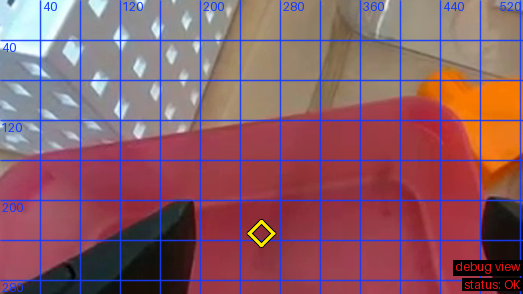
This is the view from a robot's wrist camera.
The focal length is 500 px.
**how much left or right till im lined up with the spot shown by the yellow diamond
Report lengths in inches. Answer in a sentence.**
Compared with the fingertips, the spot shown by the yellow diamond sits off to the side by 1.1in left.

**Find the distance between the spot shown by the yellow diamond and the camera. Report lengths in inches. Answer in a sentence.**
The estimated depth of the spot shown by the yellow diamond from the camera is 9.6in.

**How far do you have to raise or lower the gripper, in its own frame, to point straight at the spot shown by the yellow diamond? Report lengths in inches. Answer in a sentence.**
From the hand camera's perspective, the spot shown by the yellow diamond is offset from the gripper centerline by 2.9in down.

